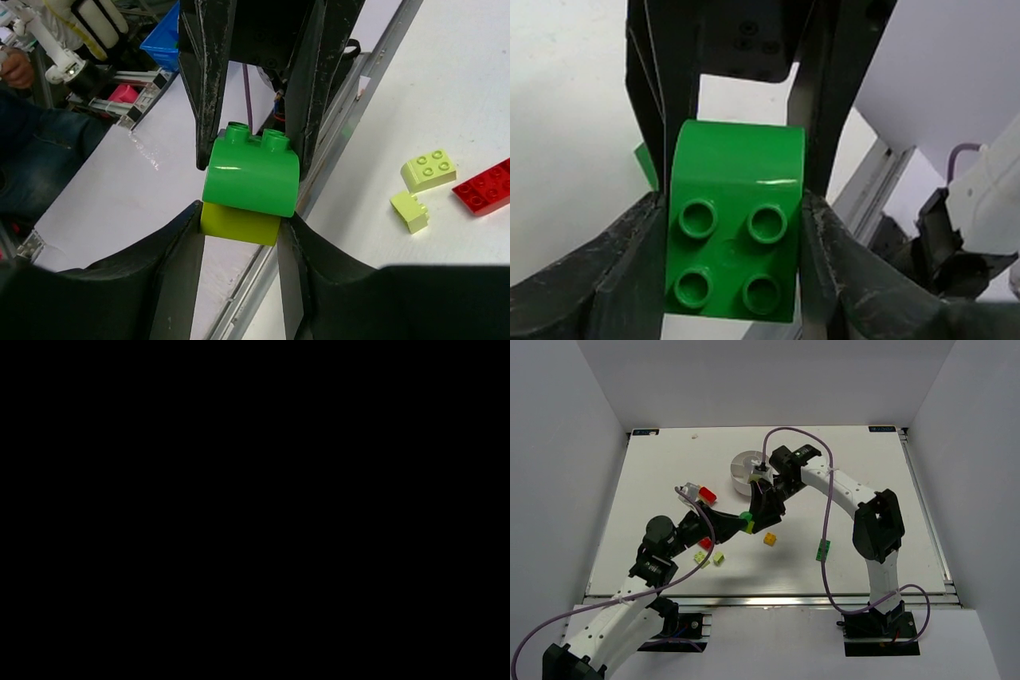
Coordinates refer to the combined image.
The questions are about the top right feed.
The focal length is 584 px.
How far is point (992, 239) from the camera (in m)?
0.479
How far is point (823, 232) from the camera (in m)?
0.112
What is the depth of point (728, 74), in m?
0.223
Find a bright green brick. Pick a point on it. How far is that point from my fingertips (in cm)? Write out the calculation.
Where the fingertips would meet: pixel (734, 208), depth ≈ 14.9 cm
Bright green brick: pixel (734, 226), depth ≈ 13.5 cm
Forward = object depth − fingertip depth = 13.5 − 14.9 = -1.4 cm
Right of the fingertips ≈ 0.1 cm
Down from the fingertips ≈ 0.3 cm
Distance = √(forward² + right² + down²) = √((-1.4)² + 0.1² + 0.3²) = 1.4 cm
